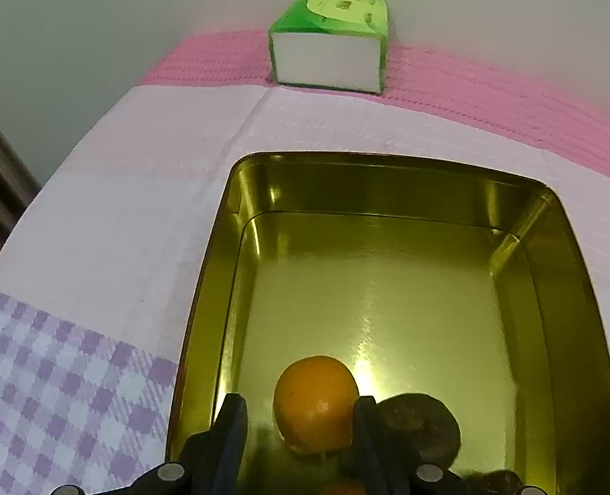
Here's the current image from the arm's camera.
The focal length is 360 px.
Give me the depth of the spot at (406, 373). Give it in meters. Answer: 0.155
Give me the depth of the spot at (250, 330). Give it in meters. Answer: 0.169
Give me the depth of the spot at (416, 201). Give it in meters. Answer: 0.193
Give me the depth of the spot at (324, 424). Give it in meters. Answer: 0.119
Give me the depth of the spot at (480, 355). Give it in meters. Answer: 0.159
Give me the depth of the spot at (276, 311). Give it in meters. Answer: 0.175
